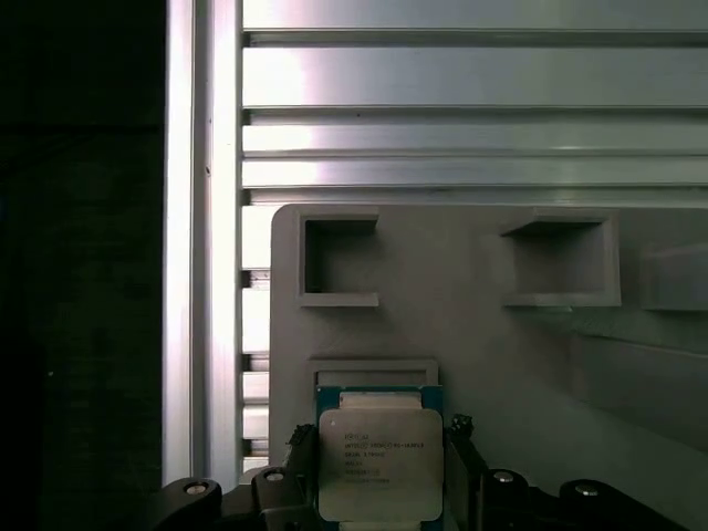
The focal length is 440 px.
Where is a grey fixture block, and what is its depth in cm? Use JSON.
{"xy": [564, 251], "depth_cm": 19.8}
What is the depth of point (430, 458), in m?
0.150
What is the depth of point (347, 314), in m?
0.205
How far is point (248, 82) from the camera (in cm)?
21.7
